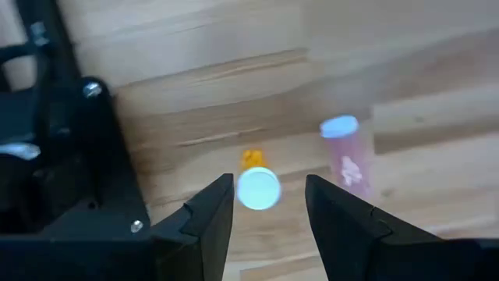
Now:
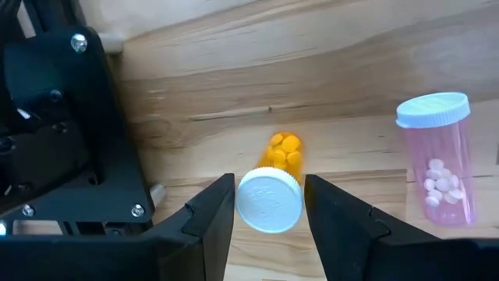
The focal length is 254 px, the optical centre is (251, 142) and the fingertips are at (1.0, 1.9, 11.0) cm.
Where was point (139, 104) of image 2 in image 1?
[133, 137]
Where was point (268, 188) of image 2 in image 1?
[262, 180]
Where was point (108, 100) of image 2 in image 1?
[116, 134]
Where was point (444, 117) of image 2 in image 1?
[346, 130]
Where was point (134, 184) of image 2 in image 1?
[132, 203]
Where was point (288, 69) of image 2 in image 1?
[250, 106]
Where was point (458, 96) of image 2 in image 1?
[352, 118]
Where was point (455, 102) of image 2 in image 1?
[351, 121]
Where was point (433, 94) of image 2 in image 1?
[338, 117]
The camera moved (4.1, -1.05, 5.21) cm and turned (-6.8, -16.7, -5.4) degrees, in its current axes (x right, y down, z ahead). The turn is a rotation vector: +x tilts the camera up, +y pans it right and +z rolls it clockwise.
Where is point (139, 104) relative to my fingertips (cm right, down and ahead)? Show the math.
Match in image 1: (133, 137)
Lens distortion: small
Without the rotation = (133, 137) rotated by (6.8, 16.7, 5.4) degrees = (216, 101)
Parallax in x = 216 − 139 = 77 px
Pixels from centre = 216 − 251 = -35 px
Depth = (focal length × move right − pixels from centre × move ahead) / parallax = (254 × 4.1 − (-35) × 5.21) / 77 = (1041.4 − (-182.35)) / 77 = 1223.75 / 77 = 15.9 cm
Right of the camera = (x − centre x) × depth / focal length = (139 − 251) × 15.9 / 254 = -7.0 cm
Down from the camera = (y − centre y) × depth / focal length = (104 − 142) × 15.9 / 254 = -2.4 cm
From the fingertips = (right, down, depth) − fingertips = (-7.0, -2.4, 15.9) − (1.0, 1.9, 11.0) = (-8.0, -4.3, 4.9) cm
If I closed now, would that point be between the fingertips? no
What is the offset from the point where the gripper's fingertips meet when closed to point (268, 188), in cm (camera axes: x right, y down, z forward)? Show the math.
Match in image 1: (262, 180)
Lens distortion: small
Without the rotation = (262, 180) rotated by (6.8, 16.7, 5.4) degrees = (336, 155)
Parallax in x = 336 − 268 = 68 px
Pixels from centre = 336 − 251 = 85 px
Depth = (focal length × move right − pixels from centre × move ahead) / parallax = (254 × 4.1 − 85 × 5.21) / 68 = (1041.4 − 442.85) / 68 = 598.55 / 68 = 8.8 cm
Right of the camera = (x − centre x) × depth / focal length = (268 − 251) × 8.8 / 254 = 0.6 cm
Down from the camera = (y − centre y) × depth / focal length = (188 − 142) × 8.8 / 254 = 1.6 cm
From the fingertips = (right, down, depth) − fingertips = (0.6, 1.6, 8.8) − (1.0, 1.9, 11.0) = (-0.4, -0.3, -2.2) cm
If I closed now, would that point be between the fingertips? maybe
